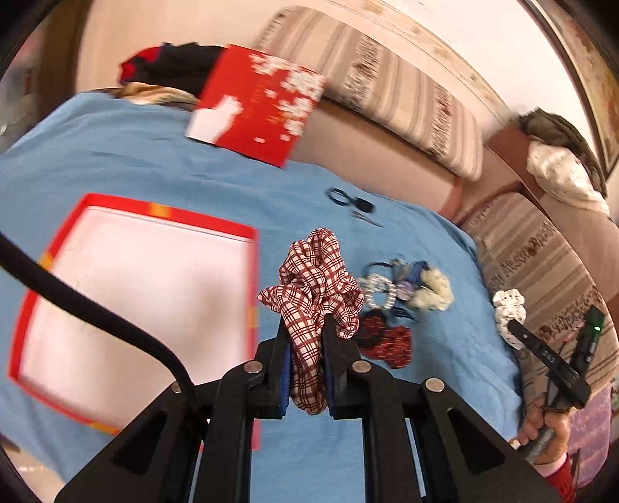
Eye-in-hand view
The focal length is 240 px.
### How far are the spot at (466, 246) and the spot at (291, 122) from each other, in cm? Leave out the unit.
65.2

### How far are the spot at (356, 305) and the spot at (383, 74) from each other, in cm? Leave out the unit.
63.2

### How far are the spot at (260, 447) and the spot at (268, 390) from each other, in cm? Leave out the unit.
17.1

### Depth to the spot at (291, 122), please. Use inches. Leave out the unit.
17.3

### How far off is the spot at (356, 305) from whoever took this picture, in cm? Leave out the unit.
12.6

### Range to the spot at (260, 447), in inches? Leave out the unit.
6.8

